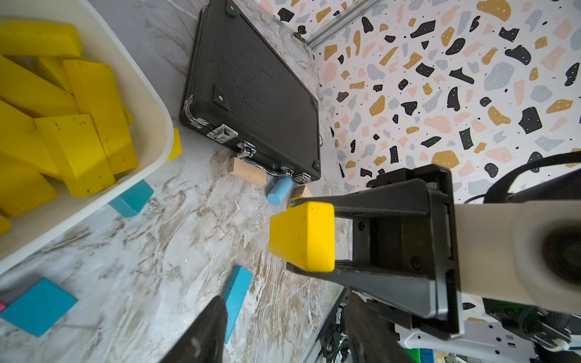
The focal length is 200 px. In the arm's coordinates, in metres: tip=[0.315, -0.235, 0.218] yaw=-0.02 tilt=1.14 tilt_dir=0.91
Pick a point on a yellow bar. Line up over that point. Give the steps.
Yellow bar: pixel (69, 134)
Spot straight below the gripper: (134, 285)
Gap right in the picture ≈ -0.081 m
Gap up in the picture ≈ 0.108 m
Picture right, in the arm's axes = (cos(yaw), sin(yaw)) = (cos(-0.02), sin(-0.02)) = (1.000, -0.020)
Picture up, in the arm's axes = (-sin(yaw), cos(yaw)) = (0.020, 1.000)
Move = gap right × picture right + gap up × picture up = -0.081 × (1.000, -0.020) + 0.108 × (0.020, 1.000) = (-0.079, 0.110) m
Goal = tip + move = (0.315, -0.235) + (-0.079, 0.110) = (0.236, -0.125) m
Length of the move = √((-0.079)² + 0.110²) = 0.135 m
Lined up before the move (within 0.02 m)? 0.135 ≥ 0.02, so no
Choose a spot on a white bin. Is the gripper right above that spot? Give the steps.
White bin: pixel (95, 33)
Spot straight below the gripper: (134, 285)
Gap right in the picture ≈ -0.089 m
Gap up in the picture ≈ 0.192 m
Picture right, in the arm's axes = (cos(yaw), sin(yaw)) = (cos(-0.02), sin(-0.02)) = (1.000, -0.020)
Picture up, in the arm's axes = (-sin(yaw), cos(yaw)) = (0.020, 1.000)
Move = gap right × picture right + gap up × picture up = -0.089 × (1.000, -0.020) + 0.192 × (0.020, 1.000) = (-0.085, 0.194) m
Goal = tip + move = (0.315, -0.235) + (-0.085, 0.194) = (0.230, -0.041) m
Length of the move = √((-0.085)² + 0.194²) = 0.212 m
Lined up (within 0.02 m)? 0.212 ≥ 0.02, so no
